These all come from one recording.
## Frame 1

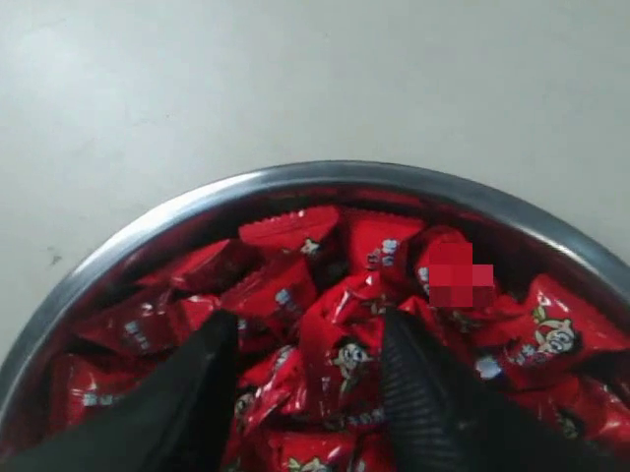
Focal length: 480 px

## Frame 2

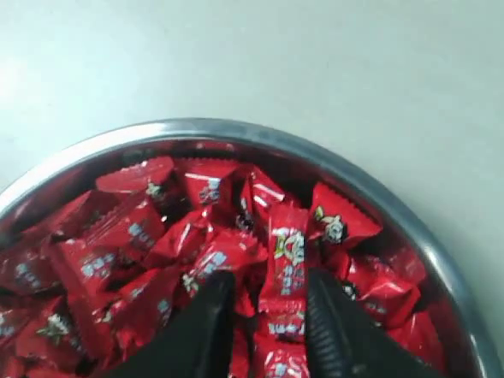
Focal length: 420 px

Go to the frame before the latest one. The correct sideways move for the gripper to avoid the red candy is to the right.
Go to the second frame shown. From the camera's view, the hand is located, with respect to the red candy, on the left.
